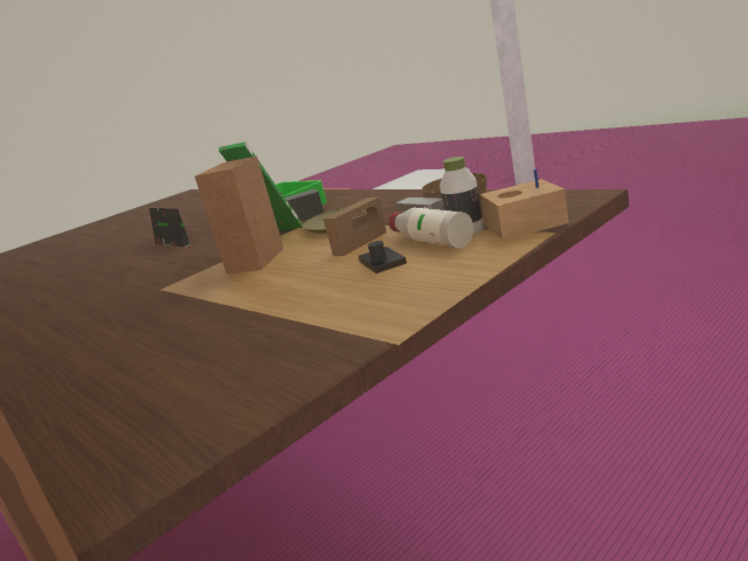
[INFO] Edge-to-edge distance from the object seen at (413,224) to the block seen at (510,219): 31 millimeters
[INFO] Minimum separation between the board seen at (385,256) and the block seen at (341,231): 49 millimeters
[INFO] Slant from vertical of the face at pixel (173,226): 10 deg
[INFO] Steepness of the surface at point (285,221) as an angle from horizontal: 53 deg
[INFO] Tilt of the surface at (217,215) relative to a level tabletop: 90 deg
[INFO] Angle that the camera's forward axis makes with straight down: 70 deg
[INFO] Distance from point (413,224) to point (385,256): 73 millimeters
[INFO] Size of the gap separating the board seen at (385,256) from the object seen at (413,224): 34 millimeters
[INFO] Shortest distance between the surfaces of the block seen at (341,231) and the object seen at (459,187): 113 millimeters
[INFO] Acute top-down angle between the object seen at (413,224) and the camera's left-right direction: 54 deg
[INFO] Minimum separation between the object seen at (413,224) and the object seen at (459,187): 6 millimeters
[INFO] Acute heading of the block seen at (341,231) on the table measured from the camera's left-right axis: 49 deg
